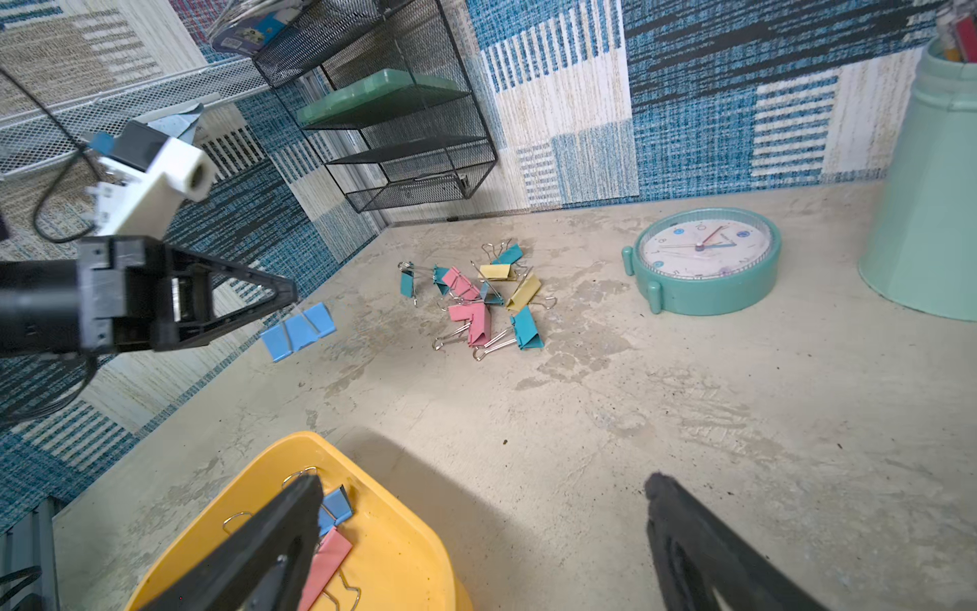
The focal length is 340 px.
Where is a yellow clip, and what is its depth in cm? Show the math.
Location: (527, 289)
Endpoints: (511, 310), (536, 277)
Size in the image = sqrt((536 - 511)**2 + (310 - 277)**2) = 41 px
Real size ~ 5.6 cm
Distance = focal length * real size / size in the image = 340 * 5.6 / 41 = 46.4 cm
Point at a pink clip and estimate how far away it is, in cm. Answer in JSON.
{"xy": [334, 548], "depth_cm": 27.6}
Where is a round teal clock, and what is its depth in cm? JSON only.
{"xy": [700, 259], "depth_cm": 33.7}
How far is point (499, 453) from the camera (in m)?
0.299
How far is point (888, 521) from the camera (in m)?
0.185
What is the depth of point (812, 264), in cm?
32.7
